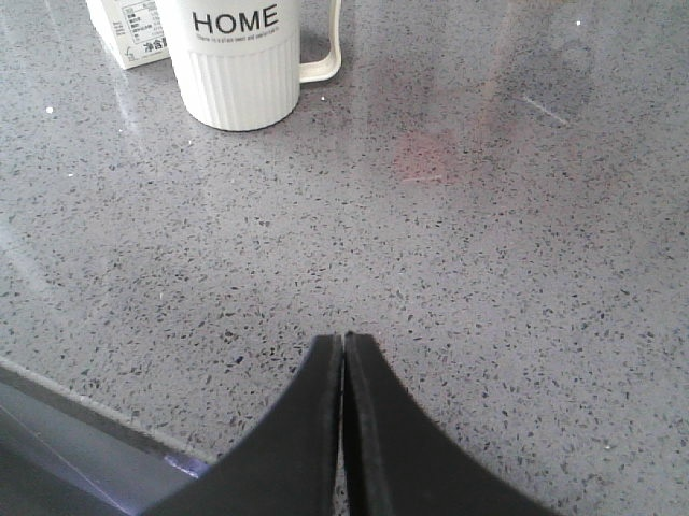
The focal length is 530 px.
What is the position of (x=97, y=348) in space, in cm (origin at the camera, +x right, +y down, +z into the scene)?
(-10.8, 4.6, 23.7)

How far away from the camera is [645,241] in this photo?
0.29m

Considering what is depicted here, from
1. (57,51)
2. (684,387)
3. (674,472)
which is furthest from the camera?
(57,51)

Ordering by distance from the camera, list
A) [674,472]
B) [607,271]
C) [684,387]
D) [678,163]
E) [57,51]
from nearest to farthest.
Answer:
[674,472] < [684,387] < [607,271] < [678,163] < [57,51]

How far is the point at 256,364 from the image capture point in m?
0.23

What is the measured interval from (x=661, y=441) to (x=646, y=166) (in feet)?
0.58

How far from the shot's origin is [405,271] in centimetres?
26.8

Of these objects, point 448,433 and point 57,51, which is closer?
point 448,433

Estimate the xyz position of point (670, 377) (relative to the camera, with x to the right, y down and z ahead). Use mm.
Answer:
(145, 58, 235)

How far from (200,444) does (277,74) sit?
0.679 feet

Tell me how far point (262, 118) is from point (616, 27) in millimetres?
302

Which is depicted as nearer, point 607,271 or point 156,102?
point 607,271

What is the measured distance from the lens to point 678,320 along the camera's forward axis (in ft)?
0.84

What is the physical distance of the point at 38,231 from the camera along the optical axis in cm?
27.6

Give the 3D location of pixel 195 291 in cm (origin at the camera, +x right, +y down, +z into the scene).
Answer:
(-7.0, 2.2, 25.6)

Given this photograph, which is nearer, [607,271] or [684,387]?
[684,387]

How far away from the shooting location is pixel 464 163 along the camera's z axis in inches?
12.65

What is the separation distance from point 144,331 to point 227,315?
0.122 feet

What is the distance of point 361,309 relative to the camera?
9.96 inches

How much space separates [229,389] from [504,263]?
14.9 centimetres

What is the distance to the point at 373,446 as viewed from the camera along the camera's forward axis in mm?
72

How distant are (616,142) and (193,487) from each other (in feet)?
1.15

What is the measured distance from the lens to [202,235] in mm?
278
